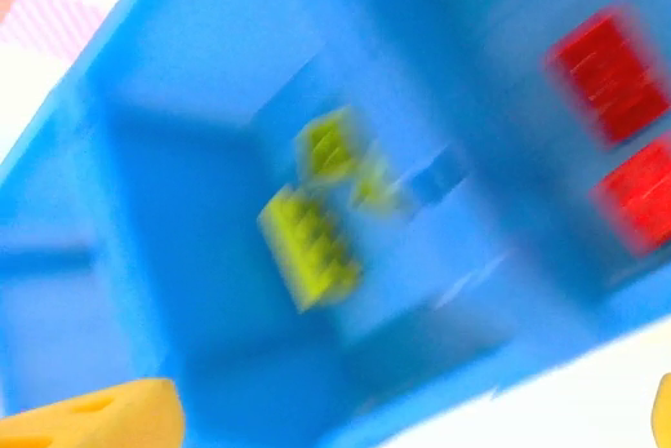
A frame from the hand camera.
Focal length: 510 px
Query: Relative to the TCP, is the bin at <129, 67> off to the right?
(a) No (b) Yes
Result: a
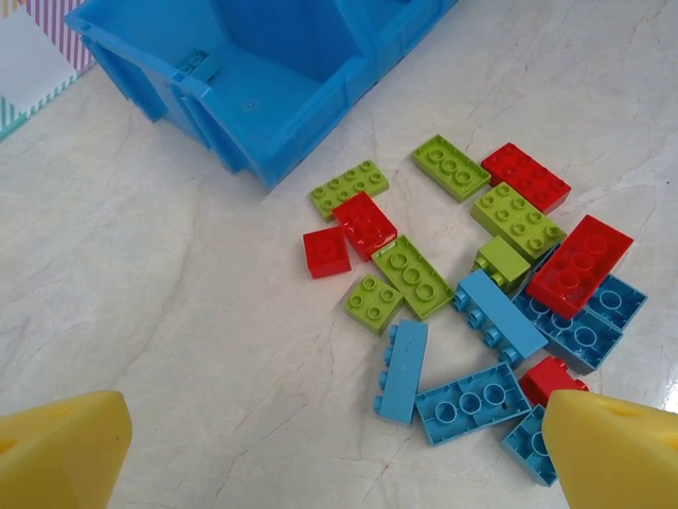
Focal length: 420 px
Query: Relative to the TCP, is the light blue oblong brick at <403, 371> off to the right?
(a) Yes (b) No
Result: a
